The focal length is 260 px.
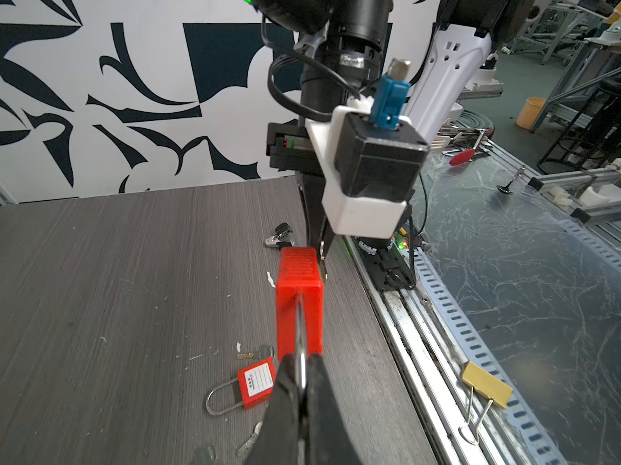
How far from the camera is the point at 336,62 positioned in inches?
7.07

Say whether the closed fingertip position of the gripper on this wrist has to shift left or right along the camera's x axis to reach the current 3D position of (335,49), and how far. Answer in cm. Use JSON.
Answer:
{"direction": "right", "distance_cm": 2.1}

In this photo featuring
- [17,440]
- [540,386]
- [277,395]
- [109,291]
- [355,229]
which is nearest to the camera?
[277,395]

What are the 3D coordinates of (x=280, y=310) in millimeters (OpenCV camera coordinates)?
(-13, 31, 114)

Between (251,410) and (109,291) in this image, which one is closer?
(251,410)

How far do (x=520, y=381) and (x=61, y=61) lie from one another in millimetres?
879

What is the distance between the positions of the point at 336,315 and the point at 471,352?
0.635 ft

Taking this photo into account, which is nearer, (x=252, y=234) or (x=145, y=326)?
(x=145, y=326)

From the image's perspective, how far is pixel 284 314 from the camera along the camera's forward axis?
11.4 cm

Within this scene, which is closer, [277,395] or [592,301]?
[277,395]

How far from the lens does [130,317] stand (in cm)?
38.6

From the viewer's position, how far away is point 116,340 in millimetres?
362

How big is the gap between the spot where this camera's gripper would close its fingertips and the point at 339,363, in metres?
0.30

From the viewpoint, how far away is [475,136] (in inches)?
31.92

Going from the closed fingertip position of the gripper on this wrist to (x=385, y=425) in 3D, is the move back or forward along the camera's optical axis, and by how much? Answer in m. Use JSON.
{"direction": "forward", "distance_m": 0.229}

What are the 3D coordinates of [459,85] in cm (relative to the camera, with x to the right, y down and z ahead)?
(19.2, -18.0, 33.9)

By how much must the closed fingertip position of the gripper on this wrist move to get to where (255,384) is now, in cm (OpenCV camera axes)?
(-6.3, 12.6, 22.5)

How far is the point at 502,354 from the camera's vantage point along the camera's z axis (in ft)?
1.26

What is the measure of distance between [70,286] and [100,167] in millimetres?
302

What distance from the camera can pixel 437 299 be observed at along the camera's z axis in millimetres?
439

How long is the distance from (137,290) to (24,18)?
1.521ft

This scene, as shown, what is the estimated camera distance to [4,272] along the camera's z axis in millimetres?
422

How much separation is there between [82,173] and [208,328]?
50.9 centimetres

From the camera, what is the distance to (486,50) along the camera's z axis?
1.072 ft

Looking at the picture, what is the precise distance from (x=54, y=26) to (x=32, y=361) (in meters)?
0.50

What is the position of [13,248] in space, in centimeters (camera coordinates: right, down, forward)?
(-54.4, 2.7, 45.5)

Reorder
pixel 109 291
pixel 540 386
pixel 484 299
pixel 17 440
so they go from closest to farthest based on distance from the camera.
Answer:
1. pixel 17 440
2. pixel 540 386
3. pixel 109 291
4. pixel 484 299
